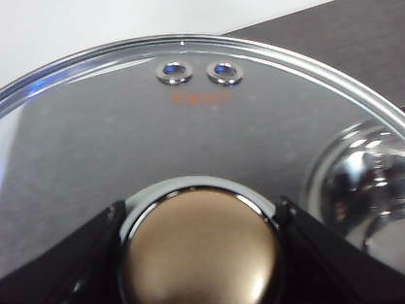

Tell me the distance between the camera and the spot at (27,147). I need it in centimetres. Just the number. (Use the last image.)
67.4
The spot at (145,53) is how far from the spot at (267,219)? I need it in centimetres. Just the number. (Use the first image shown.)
11.8
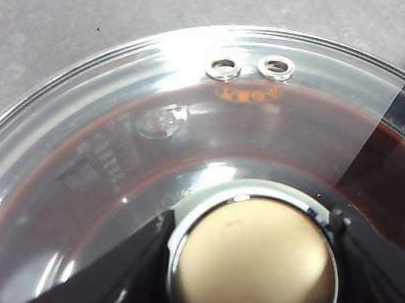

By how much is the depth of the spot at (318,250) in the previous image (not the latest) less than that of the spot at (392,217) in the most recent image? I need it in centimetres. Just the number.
9.8
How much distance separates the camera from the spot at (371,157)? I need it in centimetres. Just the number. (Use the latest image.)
19.9
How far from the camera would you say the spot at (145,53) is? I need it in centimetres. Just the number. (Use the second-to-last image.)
20.4
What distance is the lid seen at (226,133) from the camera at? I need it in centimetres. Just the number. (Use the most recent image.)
21.4
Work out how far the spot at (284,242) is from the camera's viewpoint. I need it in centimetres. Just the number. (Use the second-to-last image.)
11.8
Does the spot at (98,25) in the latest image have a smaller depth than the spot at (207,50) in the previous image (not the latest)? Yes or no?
no
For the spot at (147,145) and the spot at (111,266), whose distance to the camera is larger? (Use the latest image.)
spot at (147,145)
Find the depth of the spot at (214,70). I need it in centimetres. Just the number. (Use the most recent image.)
20.6
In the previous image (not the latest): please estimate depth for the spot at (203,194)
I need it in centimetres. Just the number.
11.4
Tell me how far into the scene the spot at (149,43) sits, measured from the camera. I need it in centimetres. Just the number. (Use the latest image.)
21.2
